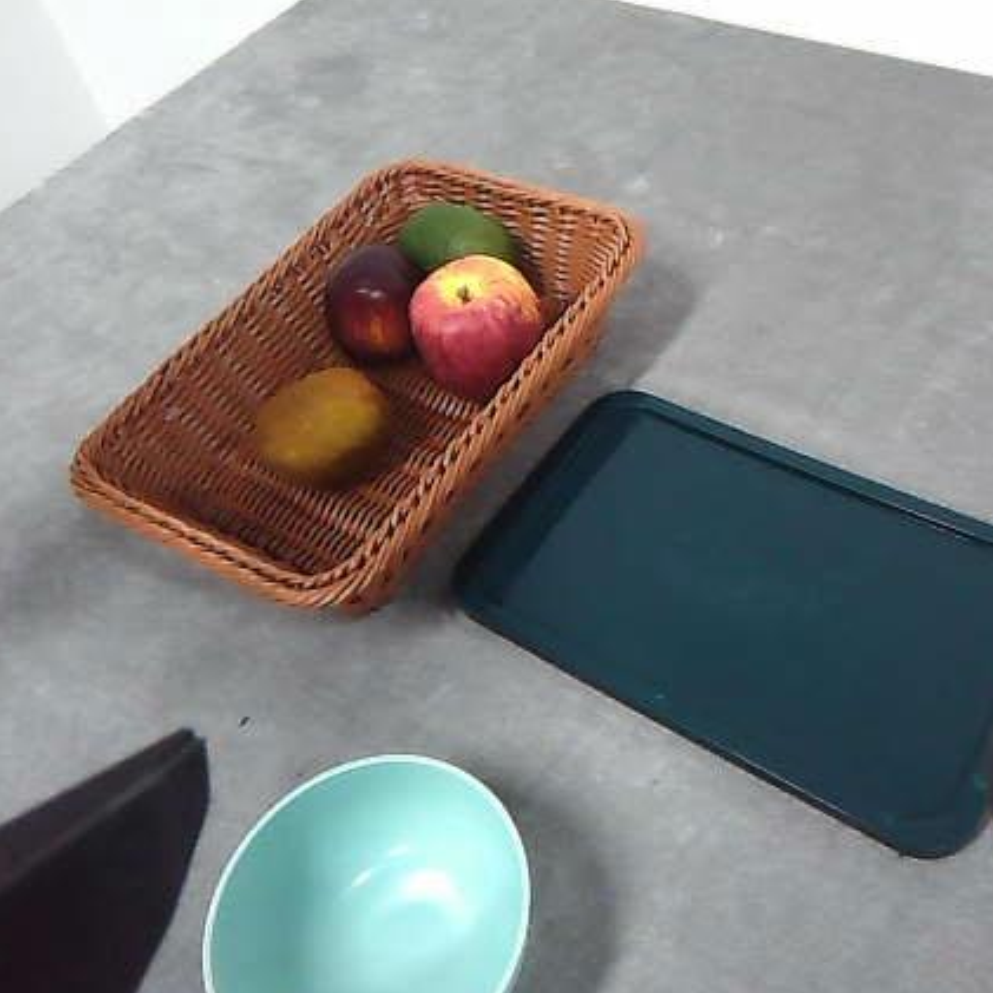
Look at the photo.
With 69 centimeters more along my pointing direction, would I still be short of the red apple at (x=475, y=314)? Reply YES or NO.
NO.
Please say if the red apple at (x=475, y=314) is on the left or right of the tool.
left
